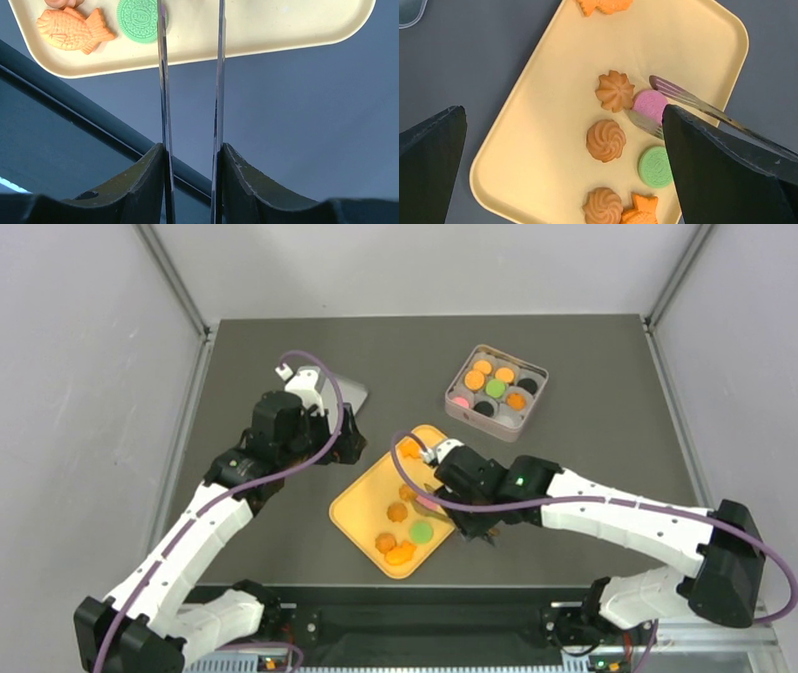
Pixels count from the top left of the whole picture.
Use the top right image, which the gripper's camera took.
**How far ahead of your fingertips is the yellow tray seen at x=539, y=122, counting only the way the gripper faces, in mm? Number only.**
93

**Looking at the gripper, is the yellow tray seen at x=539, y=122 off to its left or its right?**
left

